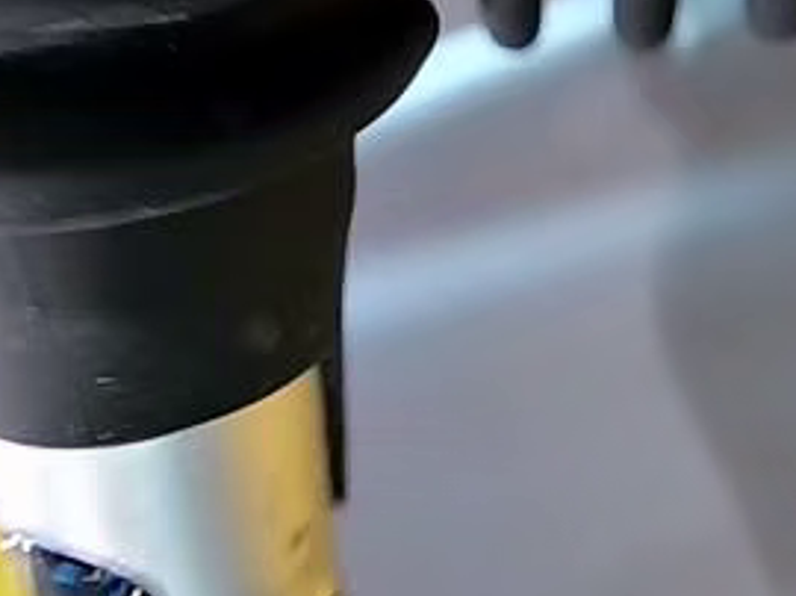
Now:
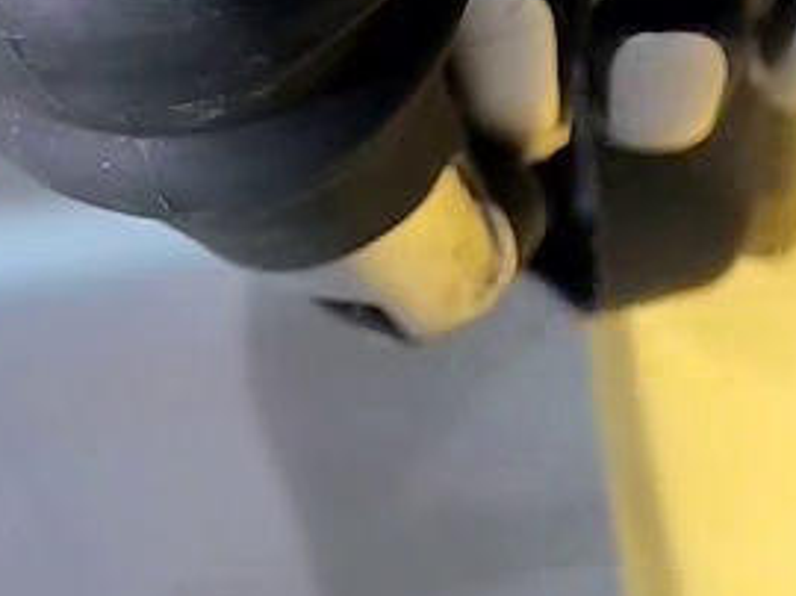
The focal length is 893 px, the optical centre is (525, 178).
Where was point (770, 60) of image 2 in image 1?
on the gripper
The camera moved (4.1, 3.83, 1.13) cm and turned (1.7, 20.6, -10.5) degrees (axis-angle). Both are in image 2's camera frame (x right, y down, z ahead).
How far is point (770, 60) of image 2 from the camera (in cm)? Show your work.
Same point in image 1: it moves with the camera, so can't triangulate
Estimated depth ~ 11.6 cm
